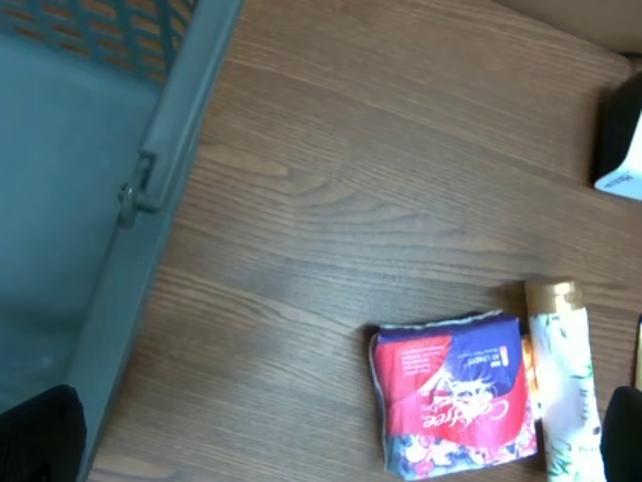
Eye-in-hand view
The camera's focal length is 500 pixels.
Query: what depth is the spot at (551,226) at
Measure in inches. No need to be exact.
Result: 20 inches.
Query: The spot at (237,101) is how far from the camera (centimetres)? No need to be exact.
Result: 47 centimetres.
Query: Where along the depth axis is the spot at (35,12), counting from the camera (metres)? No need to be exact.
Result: 0.37 metres.
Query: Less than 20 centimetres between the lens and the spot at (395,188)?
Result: No.
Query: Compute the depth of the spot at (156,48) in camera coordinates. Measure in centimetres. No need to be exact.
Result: 37 centimetres.
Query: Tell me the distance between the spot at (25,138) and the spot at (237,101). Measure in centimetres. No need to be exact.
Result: 18 centimetres.
